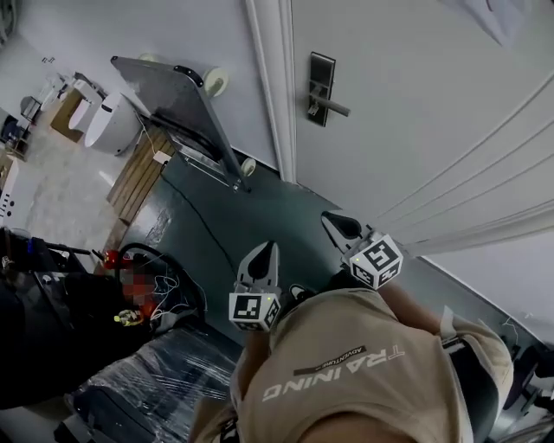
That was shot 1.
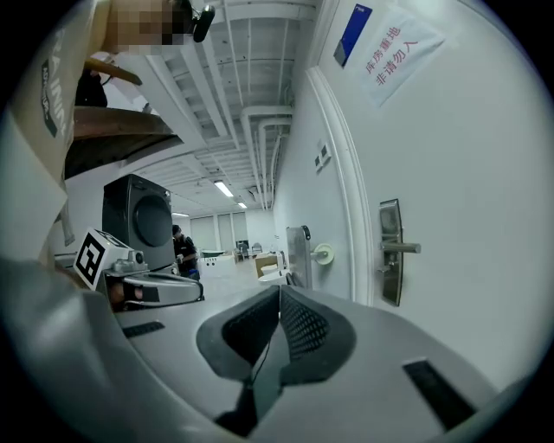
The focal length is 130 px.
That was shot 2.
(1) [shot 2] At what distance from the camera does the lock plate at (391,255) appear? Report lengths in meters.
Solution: about 0.3 metres
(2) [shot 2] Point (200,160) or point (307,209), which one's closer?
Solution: point (307,209)
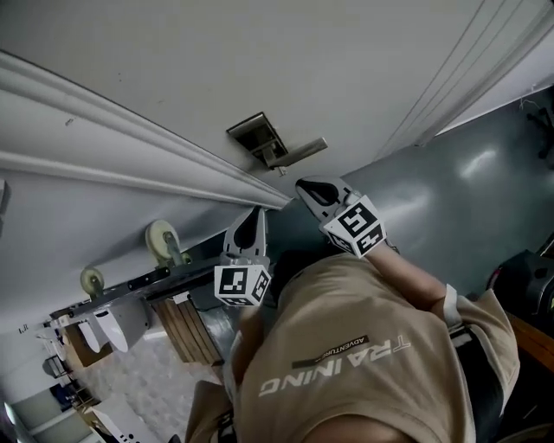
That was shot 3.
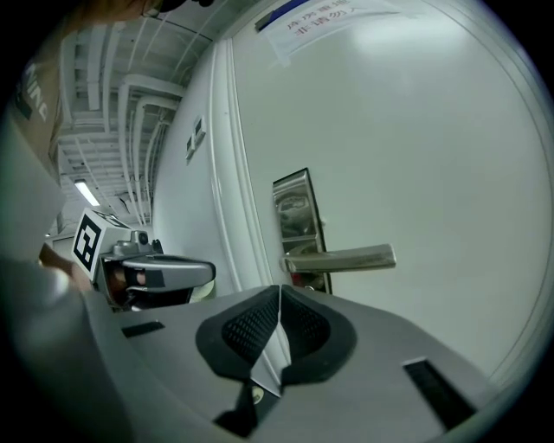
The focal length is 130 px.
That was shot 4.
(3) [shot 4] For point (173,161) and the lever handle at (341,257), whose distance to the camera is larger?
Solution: point (173,161)
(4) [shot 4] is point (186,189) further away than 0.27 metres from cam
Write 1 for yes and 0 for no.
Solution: 1
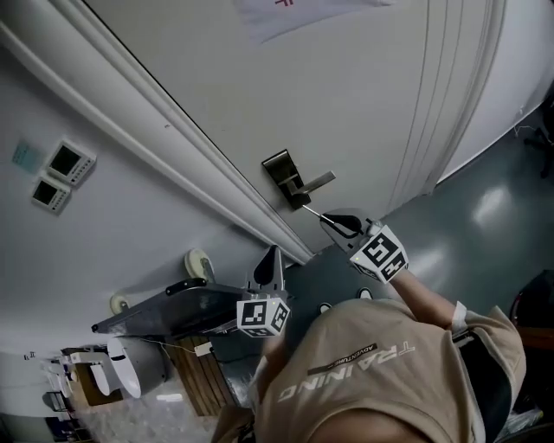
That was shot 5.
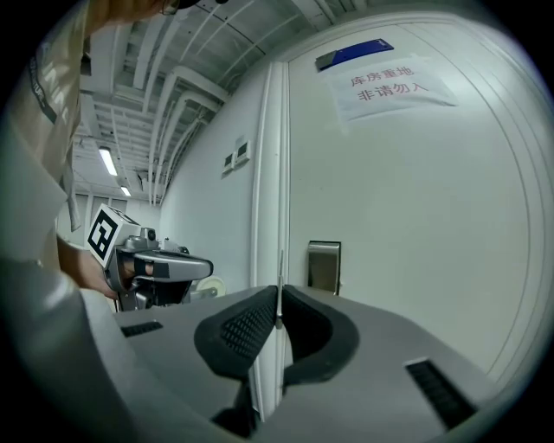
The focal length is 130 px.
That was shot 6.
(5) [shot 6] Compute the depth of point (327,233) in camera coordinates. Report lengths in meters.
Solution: about 0.3 metres
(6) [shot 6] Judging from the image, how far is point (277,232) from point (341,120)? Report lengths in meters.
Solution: about 0.3 metres
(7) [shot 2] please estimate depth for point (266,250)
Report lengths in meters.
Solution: about 3.9 metres
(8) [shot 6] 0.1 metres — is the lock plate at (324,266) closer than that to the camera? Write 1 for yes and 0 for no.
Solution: 0
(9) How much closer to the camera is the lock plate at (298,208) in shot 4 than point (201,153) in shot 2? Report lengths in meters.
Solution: 1.5 metres
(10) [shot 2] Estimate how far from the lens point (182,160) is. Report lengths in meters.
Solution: about 1.8 metres
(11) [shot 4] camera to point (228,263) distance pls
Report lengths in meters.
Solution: about 0.3 metres
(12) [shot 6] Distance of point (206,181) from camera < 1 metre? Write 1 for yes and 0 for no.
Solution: 1
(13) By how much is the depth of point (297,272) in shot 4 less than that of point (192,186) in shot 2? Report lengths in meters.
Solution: 2.7 metres
